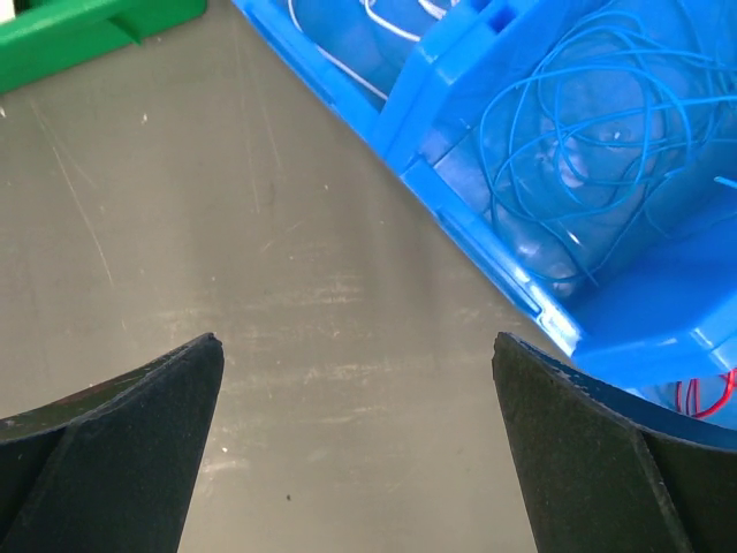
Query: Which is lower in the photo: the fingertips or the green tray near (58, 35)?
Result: the fingertips
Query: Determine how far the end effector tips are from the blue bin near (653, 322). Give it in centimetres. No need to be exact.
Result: 13 cm
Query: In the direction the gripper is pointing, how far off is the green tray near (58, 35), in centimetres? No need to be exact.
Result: 21 cm
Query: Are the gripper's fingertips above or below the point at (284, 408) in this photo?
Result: above
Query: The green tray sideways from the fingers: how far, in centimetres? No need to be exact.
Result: 18 cm left
